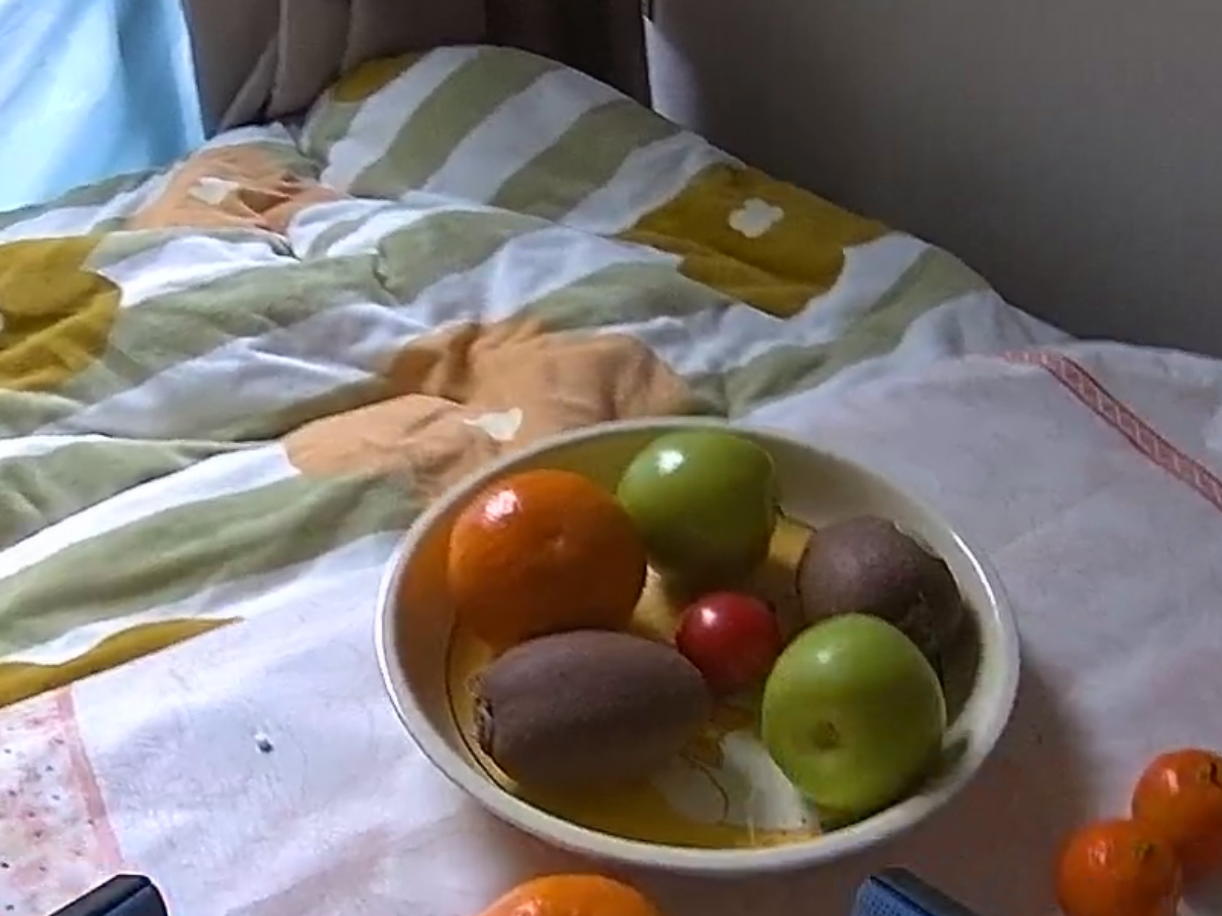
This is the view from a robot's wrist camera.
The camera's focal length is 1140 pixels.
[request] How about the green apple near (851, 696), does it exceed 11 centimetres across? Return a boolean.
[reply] false
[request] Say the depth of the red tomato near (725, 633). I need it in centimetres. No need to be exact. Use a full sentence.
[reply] The estimated depth of the red tomato near (725, 633) from the camera is 35 centimetres.
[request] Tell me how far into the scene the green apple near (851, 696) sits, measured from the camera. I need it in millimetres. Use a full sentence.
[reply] The green apple near (851, 696) appears at a camera distance of 294 millimetres.
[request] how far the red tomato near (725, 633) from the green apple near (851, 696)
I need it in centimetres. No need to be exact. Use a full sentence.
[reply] The segment joining the red tomato near (725, 633) and the green apple near (851, 696) has a length of 6 centimetres.
